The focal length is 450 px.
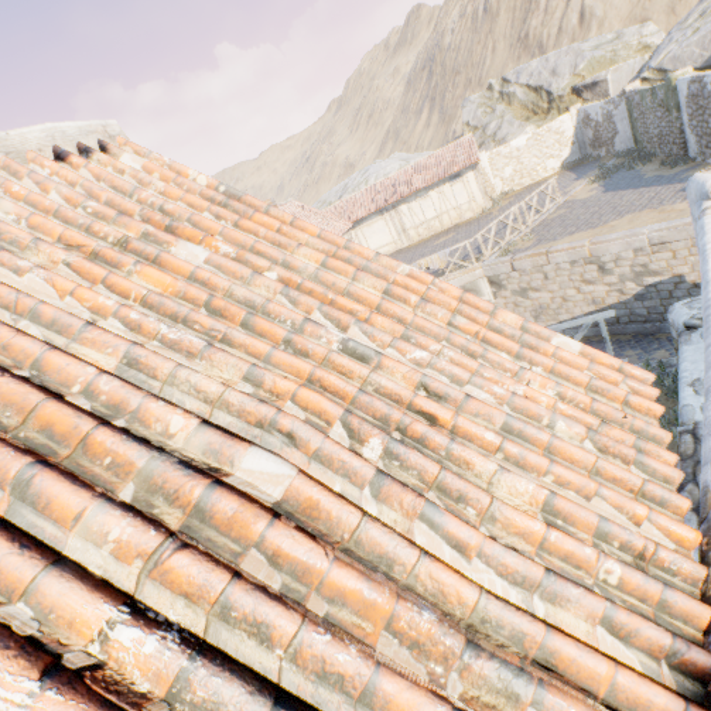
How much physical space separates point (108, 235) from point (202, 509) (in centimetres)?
177

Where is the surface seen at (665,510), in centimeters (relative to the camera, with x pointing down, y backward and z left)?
(70, -199, -139)

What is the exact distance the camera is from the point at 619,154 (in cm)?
2478

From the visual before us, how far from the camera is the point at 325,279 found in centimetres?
277

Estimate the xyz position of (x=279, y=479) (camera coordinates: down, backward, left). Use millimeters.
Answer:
(436, -1563, 265)

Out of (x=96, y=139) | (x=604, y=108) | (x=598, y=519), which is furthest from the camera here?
(x=604, y=108)

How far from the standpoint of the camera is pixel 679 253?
13.0 metres

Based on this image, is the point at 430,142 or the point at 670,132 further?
the point at 430,142

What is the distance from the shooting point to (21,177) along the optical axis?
275 cm

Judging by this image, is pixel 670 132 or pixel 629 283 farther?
pixel 670 132

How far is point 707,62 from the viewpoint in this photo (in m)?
20.6

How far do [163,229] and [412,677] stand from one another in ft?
8.51

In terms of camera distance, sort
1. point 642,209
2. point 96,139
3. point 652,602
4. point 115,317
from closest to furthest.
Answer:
point 652,602 → point 115,317 → point 96,139 → point 642,209

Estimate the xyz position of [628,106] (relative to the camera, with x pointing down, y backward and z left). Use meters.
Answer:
(-12.45, -23.09, -13.72)

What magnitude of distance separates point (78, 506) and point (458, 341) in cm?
201

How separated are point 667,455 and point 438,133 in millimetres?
71555

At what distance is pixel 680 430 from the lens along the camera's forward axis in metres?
5.14

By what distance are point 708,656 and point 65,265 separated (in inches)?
118

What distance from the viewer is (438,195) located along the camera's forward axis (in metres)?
29.3

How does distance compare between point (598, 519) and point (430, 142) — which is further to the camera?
point (430, 142)

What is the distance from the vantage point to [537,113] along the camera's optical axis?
1278 inches

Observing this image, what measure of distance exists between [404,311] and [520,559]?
5.07 feet

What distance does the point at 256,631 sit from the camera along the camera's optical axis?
46.1 inches
